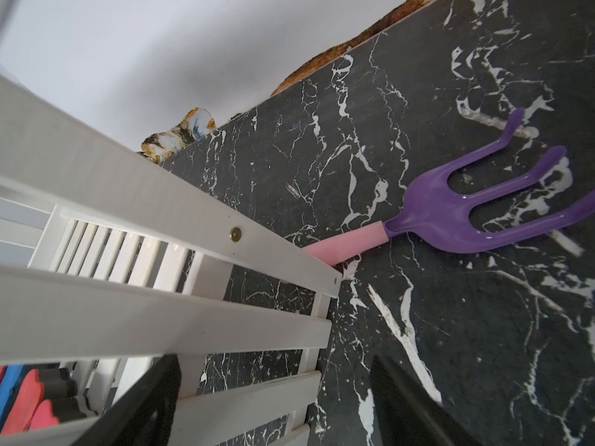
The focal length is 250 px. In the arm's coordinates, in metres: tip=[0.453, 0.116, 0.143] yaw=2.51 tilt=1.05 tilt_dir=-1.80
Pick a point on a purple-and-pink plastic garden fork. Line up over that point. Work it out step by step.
Purple-and-pink plastic garden fork: pixel (435, 210)
Spot straight below the gripper: (370, 364)
Offset right in the picture: about 0.068 m
Offset up in the picture: about 0.097 m
Picture right, in the arm's axes = (cos(yaw), sin(yaw)) = (cos(2.51), sin(2.51)) = (-0.807, 0.590)
Picture up, in the arm's axes = (-sin(yaw), cos(yaw)) = (-0.590, -0.807)
Move = offset right * picture right + offset up * picture up = 0.068 * (-0.807, 0.590) + 0.097 * (-0.590, -0.807) = (-0.112, -0.038) m
Goal = tip + move = (0.453, 0.116) + (-0.112, -0.038) = (0.341, 0.078) m
Length of the move = sqrt((-0.112)^2 + (-0.038)^2) = 0.118 m
Lined up before moving (within 0.02 m)? 0.118 >= 0.02, so no
